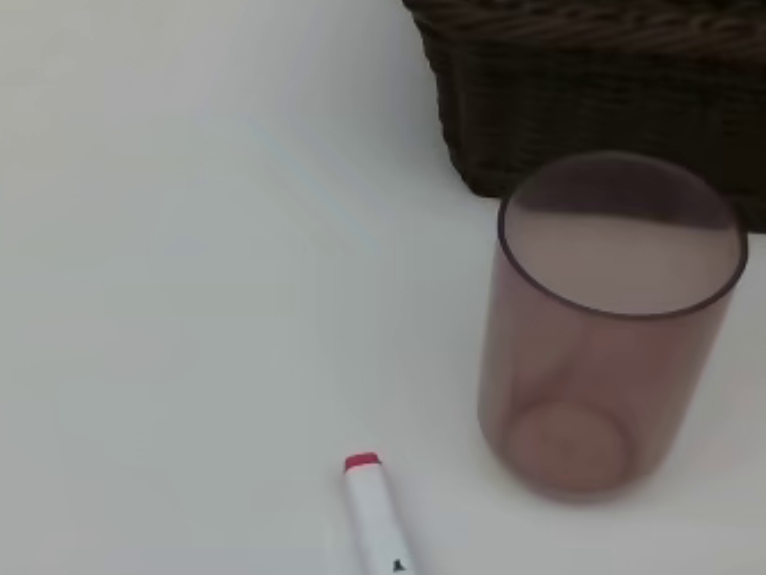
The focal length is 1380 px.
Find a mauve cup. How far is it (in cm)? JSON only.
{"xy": [621, 257], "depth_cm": 37.1}
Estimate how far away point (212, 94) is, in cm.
53.3
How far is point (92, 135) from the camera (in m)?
0.519
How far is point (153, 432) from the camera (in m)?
0.427
